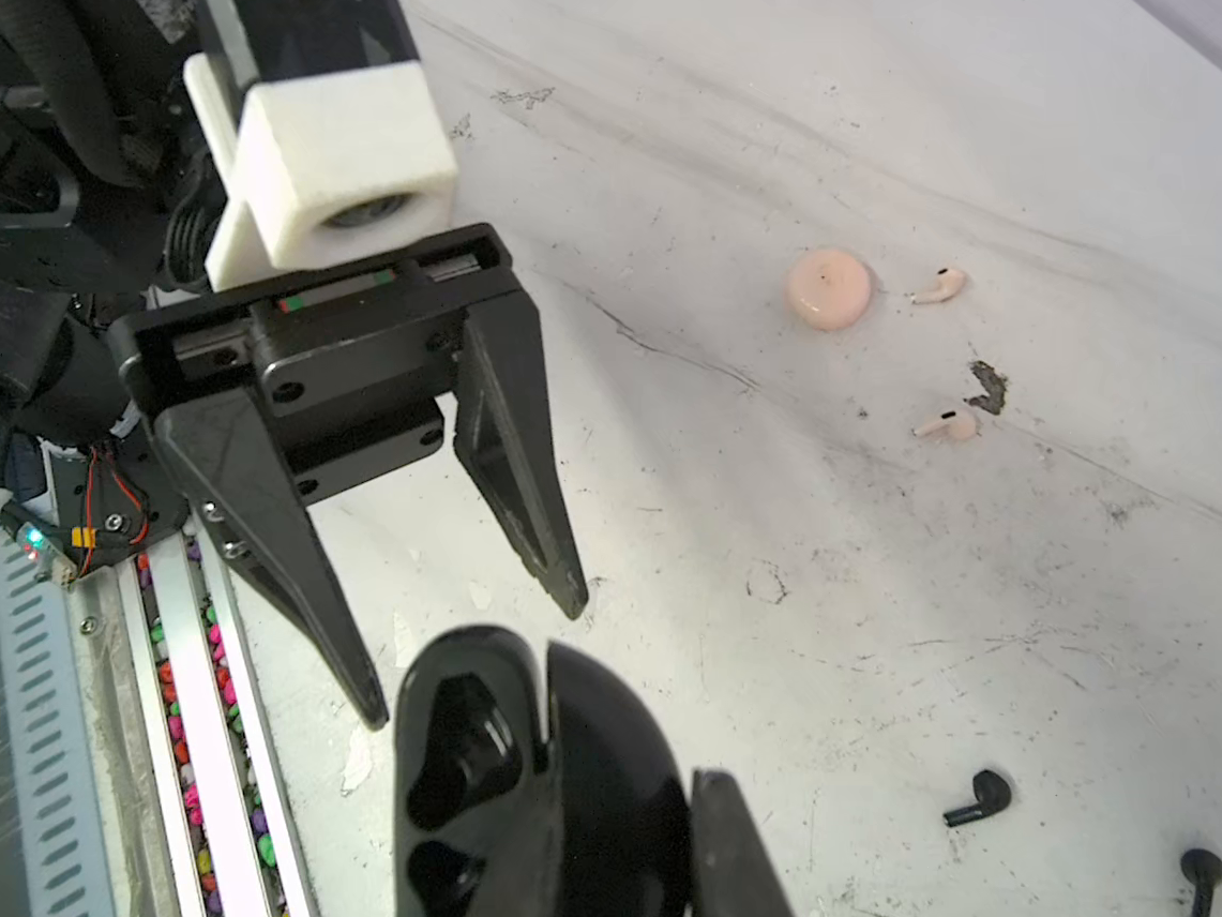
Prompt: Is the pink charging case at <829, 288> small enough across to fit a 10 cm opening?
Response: Yes.

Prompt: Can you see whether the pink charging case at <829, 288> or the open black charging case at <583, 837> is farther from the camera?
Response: The pink charging case.

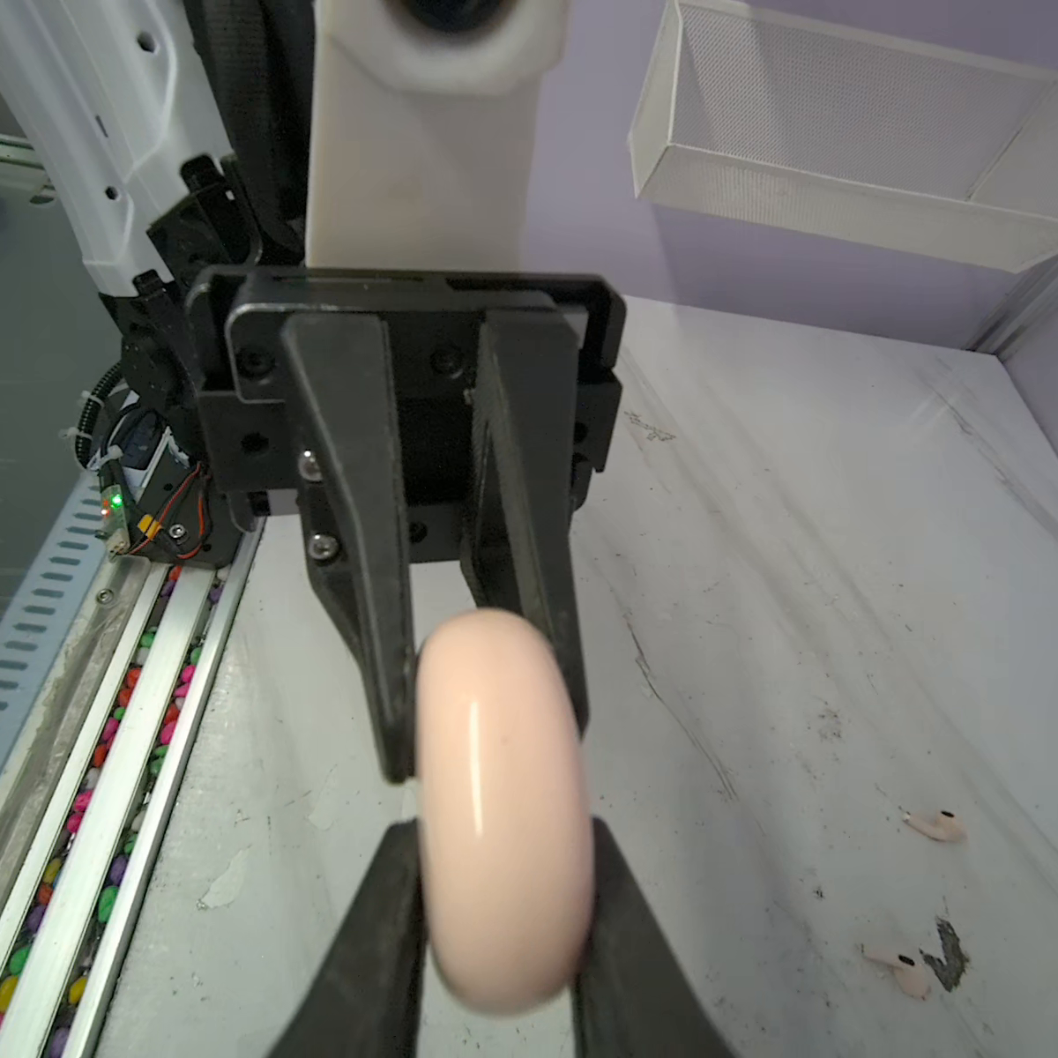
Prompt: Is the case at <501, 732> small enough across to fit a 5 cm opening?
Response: Yes.

